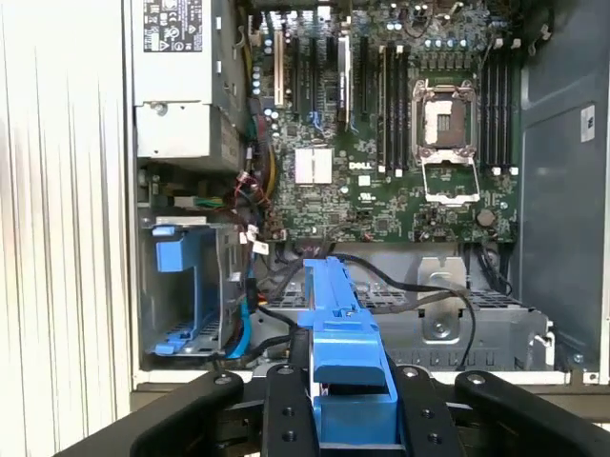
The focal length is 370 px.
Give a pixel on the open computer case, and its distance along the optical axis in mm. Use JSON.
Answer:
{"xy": [562, 190], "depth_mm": 370}

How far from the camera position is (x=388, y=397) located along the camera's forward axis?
94 mm

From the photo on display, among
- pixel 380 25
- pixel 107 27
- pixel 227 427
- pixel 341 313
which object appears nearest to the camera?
pixel 227 427

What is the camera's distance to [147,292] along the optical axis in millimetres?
345

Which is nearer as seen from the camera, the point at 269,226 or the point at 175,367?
the point at 175,367

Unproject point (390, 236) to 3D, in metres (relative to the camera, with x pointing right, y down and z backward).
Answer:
(0.103, 0.007, -0.461)

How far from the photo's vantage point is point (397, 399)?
9.3 cm

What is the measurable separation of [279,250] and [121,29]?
0.917ft

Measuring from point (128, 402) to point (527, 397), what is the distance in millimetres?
329

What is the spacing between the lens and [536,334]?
33.7cm

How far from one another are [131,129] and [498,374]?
0.39 m

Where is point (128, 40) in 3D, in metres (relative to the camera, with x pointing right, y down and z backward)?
(-0.149, -0.159, -0.308)

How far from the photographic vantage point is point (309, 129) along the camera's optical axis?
1.492 feet

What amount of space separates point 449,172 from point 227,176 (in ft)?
0.89

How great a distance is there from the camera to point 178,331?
1.242 feet

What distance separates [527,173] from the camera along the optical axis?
0.44 m

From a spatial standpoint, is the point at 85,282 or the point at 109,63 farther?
the point at 85,282

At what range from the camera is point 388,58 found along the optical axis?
443mm
